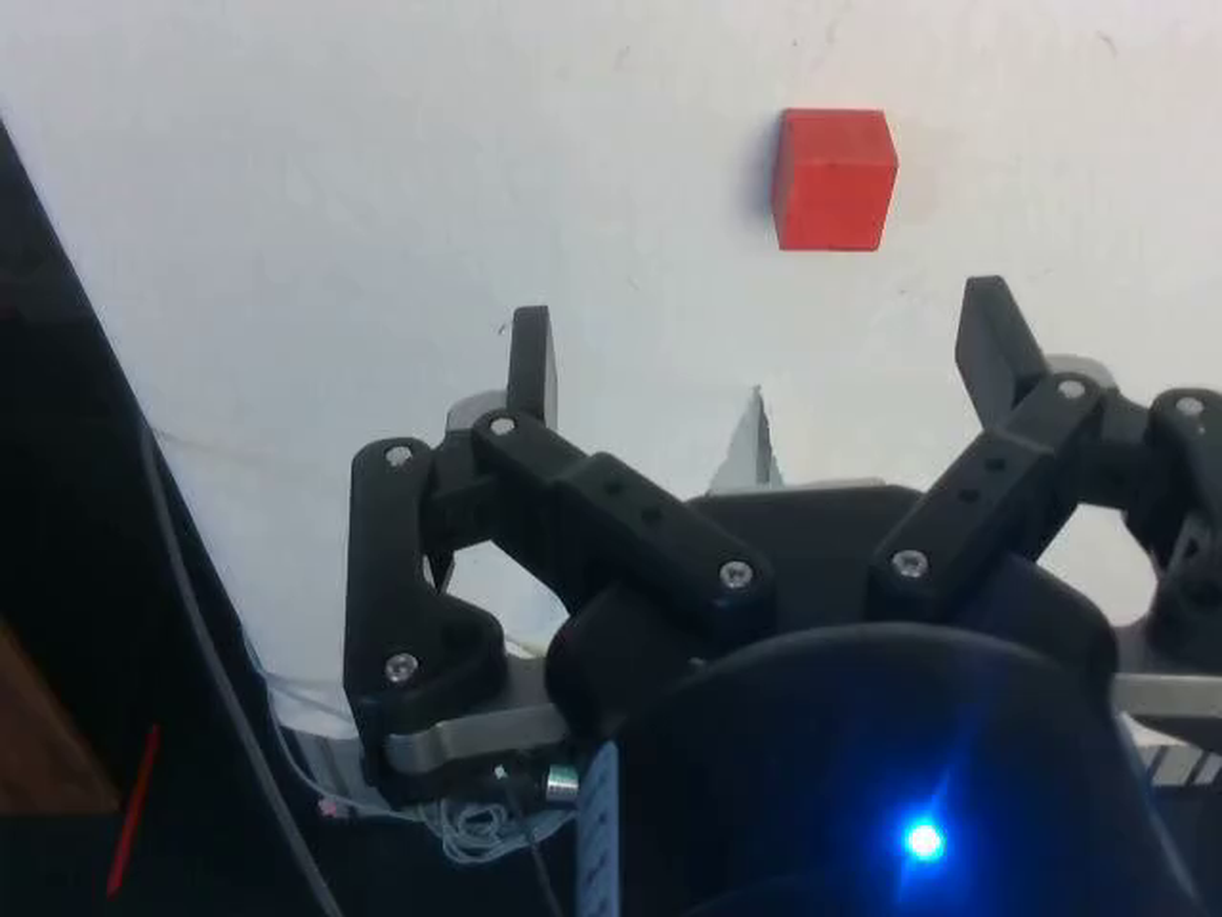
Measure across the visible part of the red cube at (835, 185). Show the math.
Physical size ≈ 6.7 cm
Endpoints: (835, 109), (835, 249)
Apparent size = 249 - 109 = 140 px
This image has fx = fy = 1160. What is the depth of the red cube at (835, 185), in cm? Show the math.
Depth = focal length · physical size / apparent size = 1160 · 6.7 / 140 = 55.5 cm
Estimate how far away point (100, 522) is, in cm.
127.6
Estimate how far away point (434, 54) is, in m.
0.55
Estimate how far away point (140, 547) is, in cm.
125.7
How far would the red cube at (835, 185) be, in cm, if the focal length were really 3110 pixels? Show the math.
Depth = focal length · physical size / apparent size = 3110 · 6.7 / 140 = 148.8 cm
